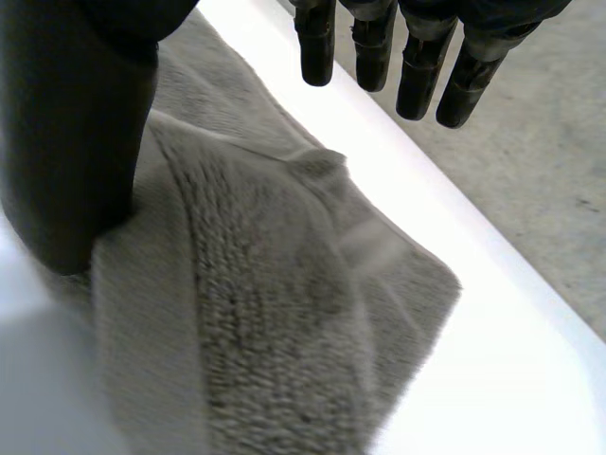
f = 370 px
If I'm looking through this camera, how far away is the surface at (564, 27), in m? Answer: 0.493
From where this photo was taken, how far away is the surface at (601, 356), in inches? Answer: 18.1
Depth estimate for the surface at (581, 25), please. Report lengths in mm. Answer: 483
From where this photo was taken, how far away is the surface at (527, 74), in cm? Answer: 52.3
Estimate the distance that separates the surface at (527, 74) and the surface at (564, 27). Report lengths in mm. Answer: 66
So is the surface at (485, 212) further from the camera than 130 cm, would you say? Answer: no
